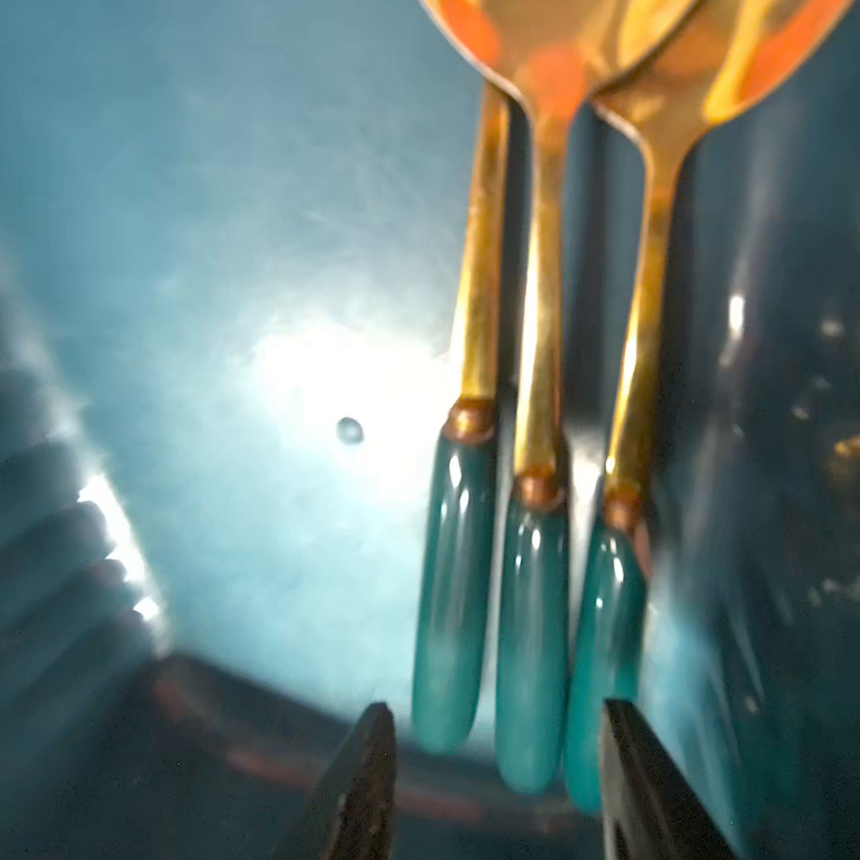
Q: Say how far the tool tip is from the storage box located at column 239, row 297.
A: 9 centimeters
